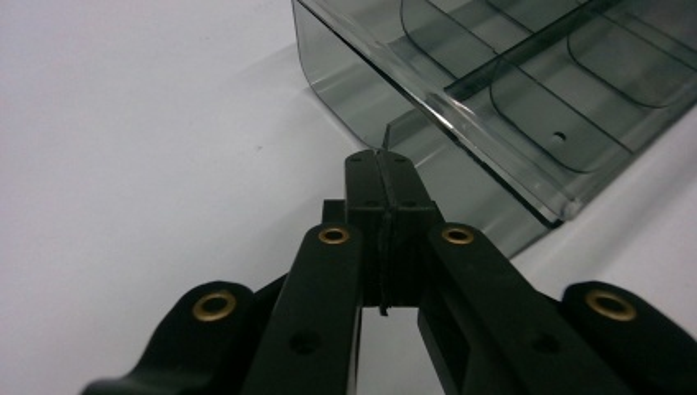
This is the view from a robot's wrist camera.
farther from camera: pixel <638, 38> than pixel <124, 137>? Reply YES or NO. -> YES
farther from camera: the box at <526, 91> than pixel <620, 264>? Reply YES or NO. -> YES
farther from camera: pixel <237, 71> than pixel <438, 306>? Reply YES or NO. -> YES
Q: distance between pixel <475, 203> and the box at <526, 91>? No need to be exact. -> That's roughly 8 cm.
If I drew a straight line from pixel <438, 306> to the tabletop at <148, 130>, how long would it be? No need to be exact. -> Roughly 15 cm.
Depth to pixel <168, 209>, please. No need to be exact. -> The depth is 14 cm.
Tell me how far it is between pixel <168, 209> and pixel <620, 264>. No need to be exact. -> Roughly 18 cm.
